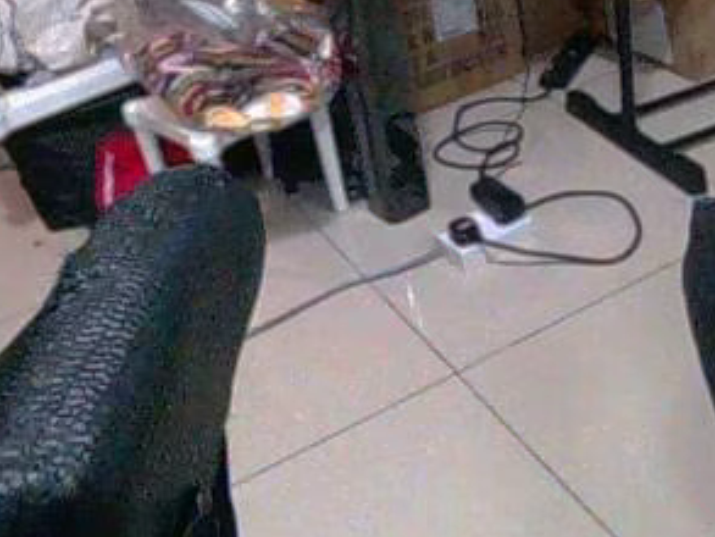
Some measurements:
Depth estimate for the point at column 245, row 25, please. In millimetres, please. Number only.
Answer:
1331
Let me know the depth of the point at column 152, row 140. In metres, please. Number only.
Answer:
1.548
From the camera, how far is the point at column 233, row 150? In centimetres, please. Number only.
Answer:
171.1
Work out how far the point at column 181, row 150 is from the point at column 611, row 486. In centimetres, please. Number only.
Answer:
85.1
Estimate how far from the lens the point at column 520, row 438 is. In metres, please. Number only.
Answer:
1.181
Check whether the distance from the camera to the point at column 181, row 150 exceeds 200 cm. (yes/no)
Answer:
No
